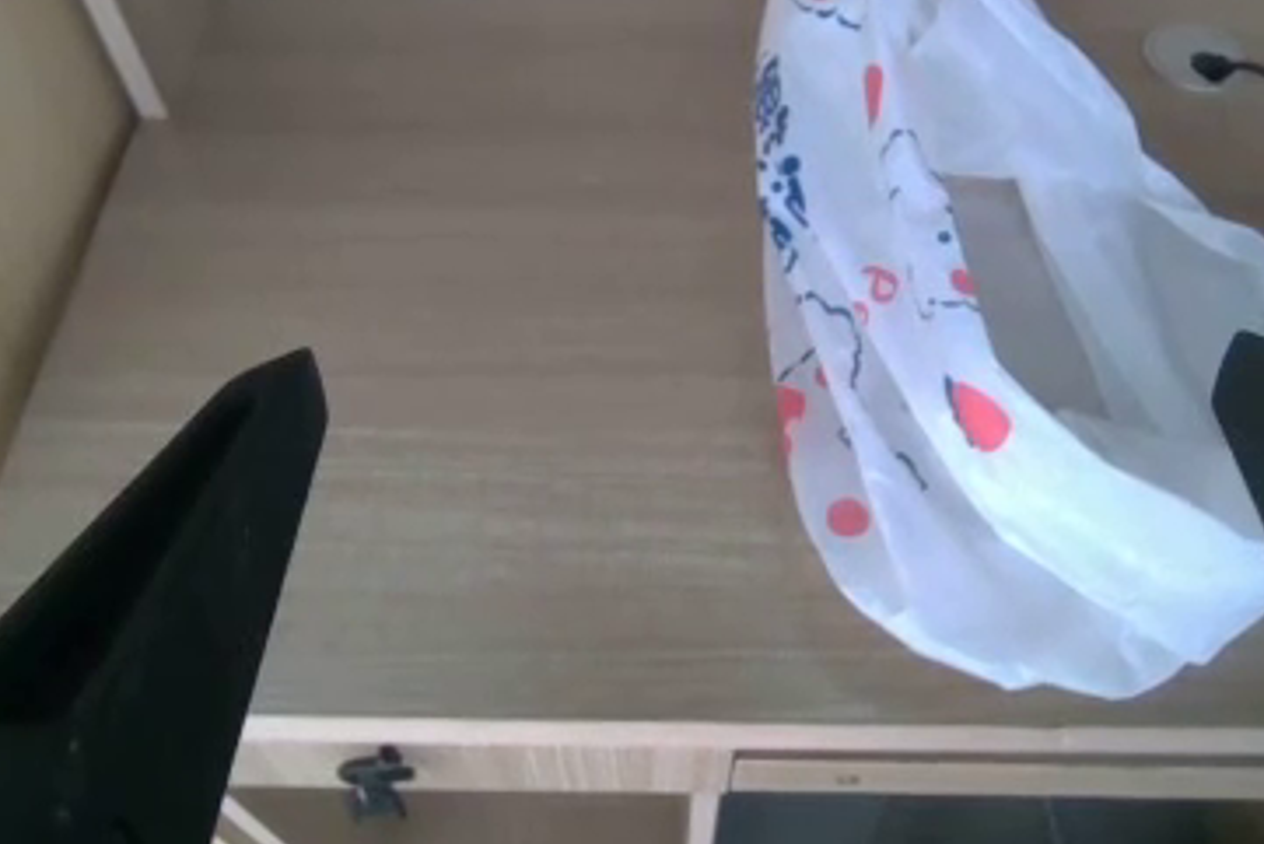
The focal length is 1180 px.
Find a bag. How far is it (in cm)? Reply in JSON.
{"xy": [1013, 285], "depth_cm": 50.0}
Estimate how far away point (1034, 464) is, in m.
0.351
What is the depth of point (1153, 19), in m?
0.604
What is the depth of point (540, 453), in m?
0.456
